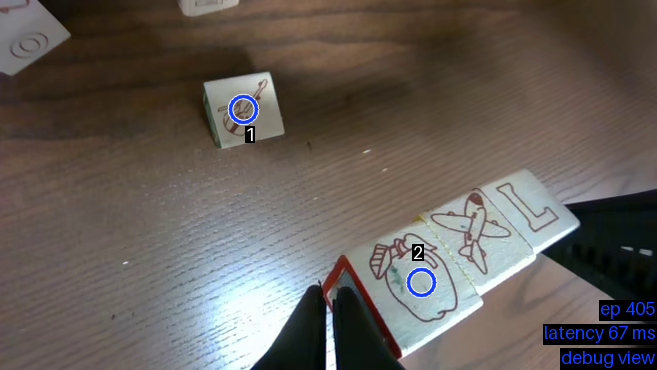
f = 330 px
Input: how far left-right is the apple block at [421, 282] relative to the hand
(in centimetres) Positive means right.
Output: +2.6
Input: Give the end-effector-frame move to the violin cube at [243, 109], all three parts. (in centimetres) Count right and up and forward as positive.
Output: (-3.9, +3.7, +8.0)
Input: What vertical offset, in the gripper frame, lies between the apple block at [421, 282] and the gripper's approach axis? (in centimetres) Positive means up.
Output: +0.8
